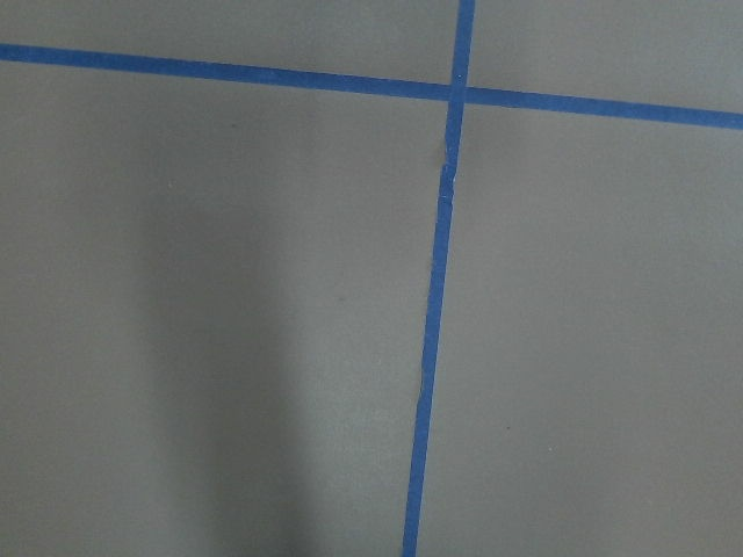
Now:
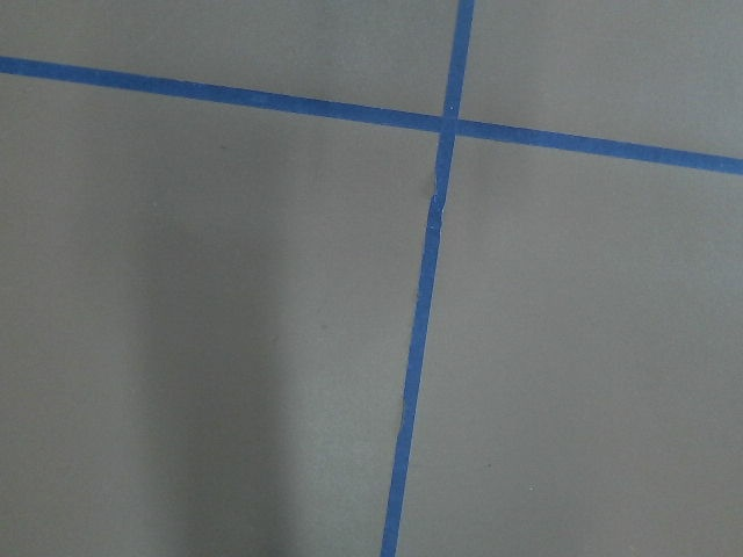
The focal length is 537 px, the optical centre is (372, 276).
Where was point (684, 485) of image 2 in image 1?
[699, 440]
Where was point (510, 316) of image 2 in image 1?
[524, 281]
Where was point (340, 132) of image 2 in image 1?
[349, 105]
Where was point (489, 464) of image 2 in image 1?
[507, 427]
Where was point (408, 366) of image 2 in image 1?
[425, 334]
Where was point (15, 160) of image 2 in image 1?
[30, 148]
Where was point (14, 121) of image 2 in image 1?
[26, 108]
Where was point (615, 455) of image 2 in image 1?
[631, 413]
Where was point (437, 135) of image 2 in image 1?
[446, 103]
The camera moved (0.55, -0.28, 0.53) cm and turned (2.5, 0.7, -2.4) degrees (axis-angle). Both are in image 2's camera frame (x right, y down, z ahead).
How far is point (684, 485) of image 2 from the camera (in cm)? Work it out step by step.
Same point in image 1: (699, 440)
Lens distortion: small
Without the rotation = (699, 440) rotated by (-2.5, -0.7, 2.4) degrees = (687, 478)
Shift in y = 478 - 485 = -7 px, too small to triangulate
Estimated depth ≈ 37.4 cm
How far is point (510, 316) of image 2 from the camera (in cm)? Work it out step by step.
Same point in image 1: (524, 281)
Lens distortion: small
Without the rotation = (524, 281) rotated by (-2.5, -0.7, 2.4) degrees = (516, 311)
Shift in x = 516 - 510 = 6 px, too small to triangulate
Estimated depth ≈ 35.6 cm
